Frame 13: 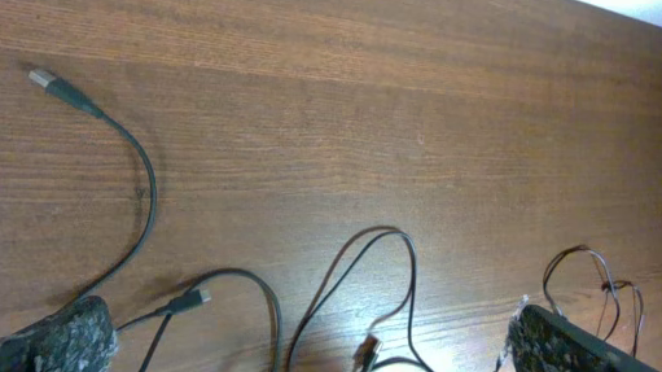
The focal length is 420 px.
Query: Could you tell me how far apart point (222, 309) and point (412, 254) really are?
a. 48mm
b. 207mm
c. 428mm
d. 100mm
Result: b
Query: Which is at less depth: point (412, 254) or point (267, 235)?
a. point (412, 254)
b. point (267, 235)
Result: b
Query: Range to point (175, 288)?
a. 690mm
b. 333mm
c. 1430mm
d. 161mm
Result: b
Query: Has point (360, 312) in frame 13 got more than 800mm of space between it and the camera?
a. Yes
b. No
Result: b
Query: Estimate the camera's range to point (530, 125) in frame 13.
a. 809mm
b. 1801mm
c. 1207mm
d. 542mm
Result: d
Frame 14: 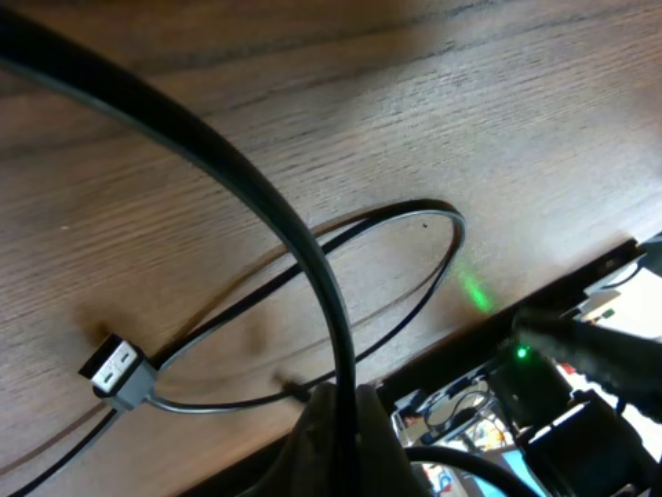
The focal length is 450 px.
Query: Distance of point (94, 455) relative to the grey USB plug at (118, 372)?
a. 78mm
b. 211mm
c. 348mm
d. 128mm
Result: a
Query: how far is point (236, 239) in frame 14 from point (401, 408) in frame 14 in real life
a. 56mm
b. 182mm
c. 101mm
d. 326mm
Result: d
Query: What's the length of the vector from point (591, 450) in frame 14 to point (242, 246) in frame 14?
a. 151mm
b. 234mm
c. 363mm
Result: c
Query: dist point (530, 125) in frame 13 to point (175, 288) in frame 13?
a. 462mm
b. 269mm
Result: a
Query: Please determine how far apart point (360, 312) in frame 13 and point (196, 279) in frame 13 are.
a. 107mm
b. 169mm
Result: b
